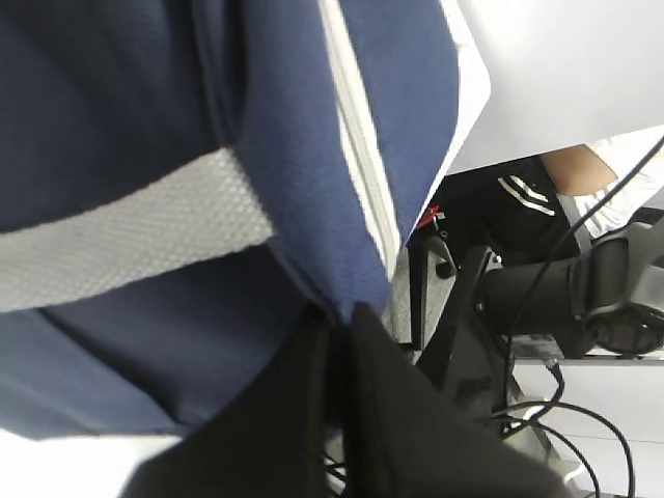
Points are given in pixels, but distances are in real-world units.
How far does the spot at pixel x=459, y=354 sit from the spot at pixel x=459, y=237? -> 67.1 centimetres
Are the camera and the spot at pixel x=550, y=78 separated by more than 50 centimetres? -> Yes
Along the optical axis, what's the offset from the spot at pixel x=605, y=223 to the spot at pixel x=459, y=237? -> 14.7 centimetres
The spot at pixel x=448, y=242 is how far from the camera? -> 114.6 centimetres
